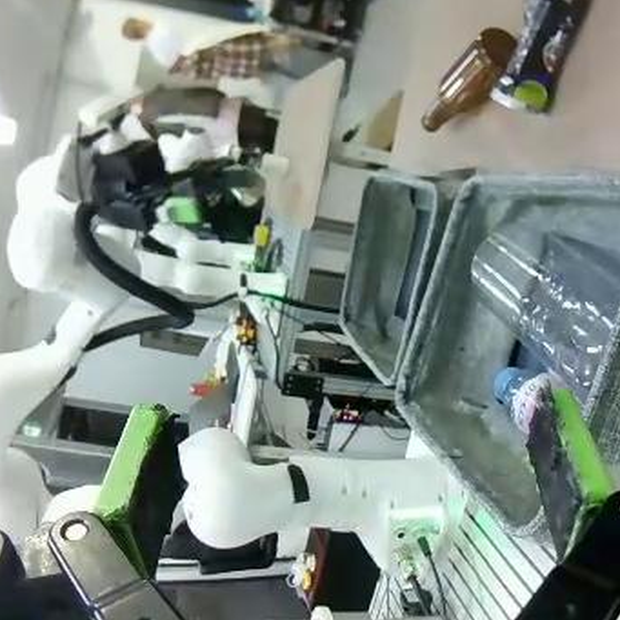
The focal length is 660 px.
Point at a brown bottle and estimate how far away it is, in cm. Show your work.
Position in the image: (464, 90)
Endpoints: (451, 69), (487, 97)
Span in the image = √((487 - 451)² + (97 - 69)²) = 46 px
True span ≈ 5.2 cm
Depth = focal length × true span / span in the image = 660 × 5.2 / 46 = 74.6 cm
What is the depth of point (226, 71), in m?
3.967
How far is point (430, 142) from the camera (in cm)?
91.6
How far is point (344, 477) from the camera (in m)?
0.958
